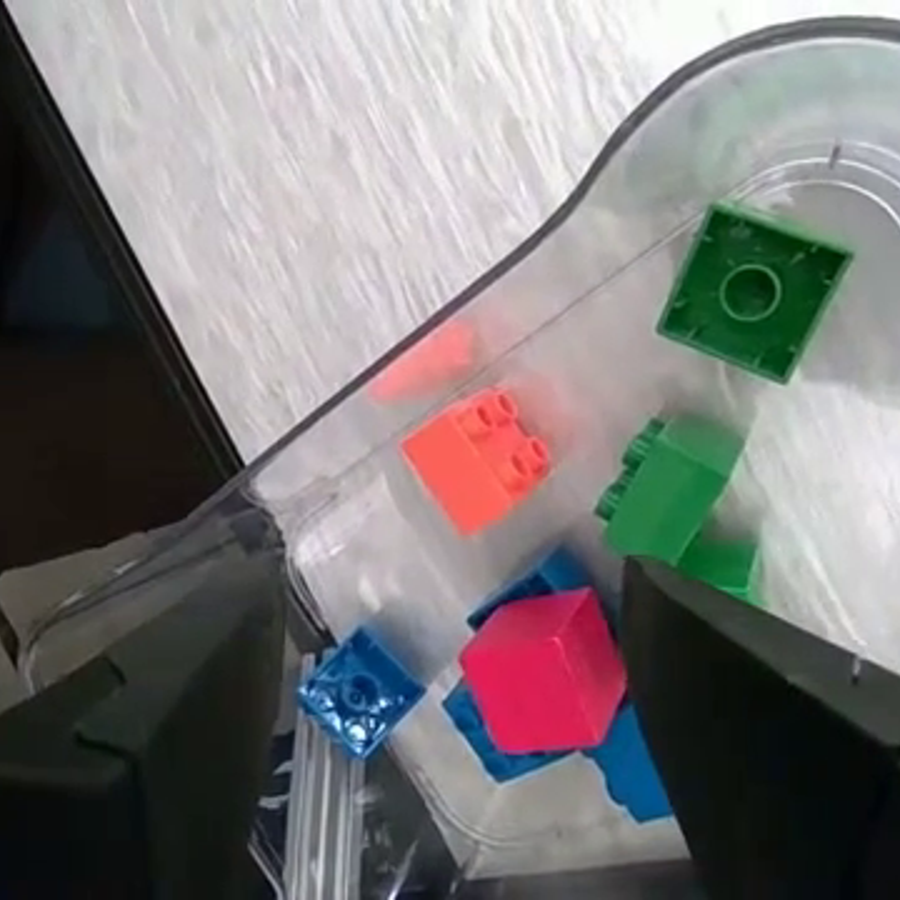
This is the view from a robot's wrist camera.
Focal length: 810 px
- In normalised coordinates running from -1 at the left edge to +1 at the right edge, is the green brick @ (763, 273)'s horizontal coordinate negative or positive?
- positive
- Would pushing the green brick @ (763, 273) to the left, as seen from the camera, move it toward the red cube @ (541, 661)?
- yes
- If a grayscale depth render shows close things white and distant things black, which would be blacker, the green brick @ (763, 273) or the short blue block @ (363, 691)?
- the short blue block
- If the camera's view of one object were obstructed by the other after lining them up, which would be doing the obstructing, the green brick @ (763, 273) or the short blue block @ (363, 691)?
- the green brick
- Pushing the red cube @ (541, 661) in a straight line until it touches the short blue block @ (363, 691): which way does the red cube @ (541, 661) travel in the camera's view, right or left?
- left
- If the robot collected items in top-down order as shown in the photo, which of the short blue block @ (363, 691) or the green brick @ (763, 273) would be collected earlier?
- the green brick
